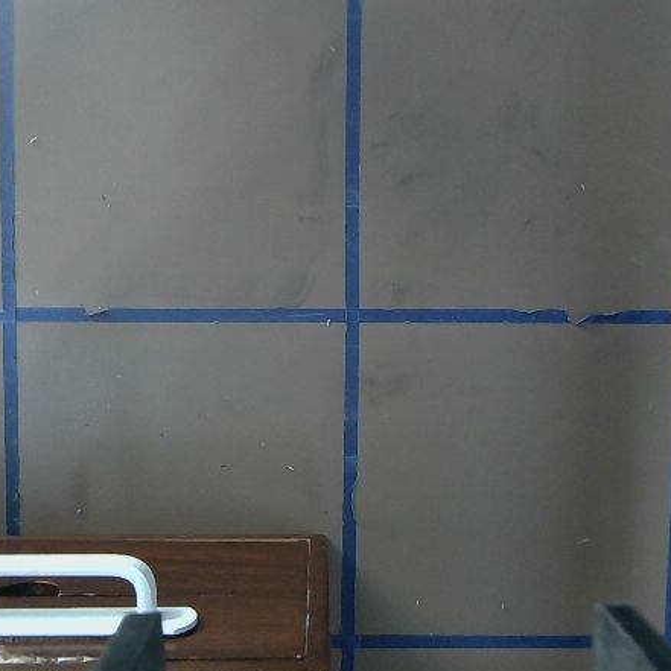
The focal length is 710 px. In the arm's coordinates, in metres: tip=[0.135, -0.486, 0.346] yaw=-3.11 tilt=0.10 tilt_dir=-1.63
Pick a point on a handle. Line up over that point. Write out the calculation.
Handle: pixel (19, 563)
Going straight down, the gripper lands at: (338, 445)
Gap right in the image ≈ -0.163 m
Gap up in the image ≈ -0.037 m
Image right, in the arm's axes = (cos(yaw), sin(yaw)) = (cos(-3.11), sin(-3.11)) = (-1.000, -0.032)
Image up, in the arm's axes = (-sin(yaw), cos(yaw)) = (0.032, -1.000)
Move = gap right * image right + gap up * image up = -0.163 * (-1.000, -0.032) + (-0.037) * (0.032, -1.000) = (0.162, 0.042) m
New position = tip + move = (0.135, -0.486) + (0.162, 0.042) = (0.297, -0.444) m
Distance to move = sqrt(0.162^2 + 0.042^2) = 0.167 m
Already lined up (within 0.02 m)? 0.167 >= 0.02, so no
